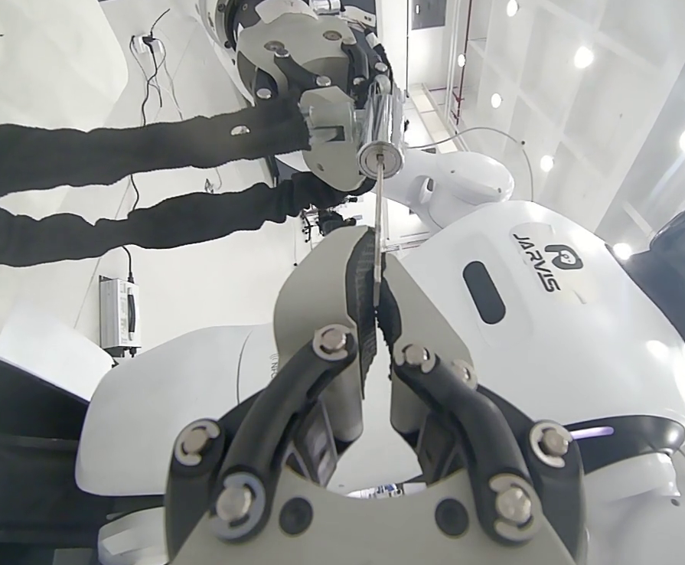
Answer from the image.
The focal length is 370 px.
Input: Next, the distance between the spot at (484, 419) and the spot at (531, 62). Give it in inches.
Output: 254.5
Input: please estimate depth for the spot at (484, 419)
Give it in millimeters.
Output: 70
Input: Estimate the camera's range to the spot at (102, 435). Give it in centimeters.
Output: 40.9
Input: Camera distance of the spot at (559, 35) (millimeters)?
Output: 4301
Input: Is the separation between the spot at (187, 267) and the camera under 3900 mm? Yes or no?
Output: Yes
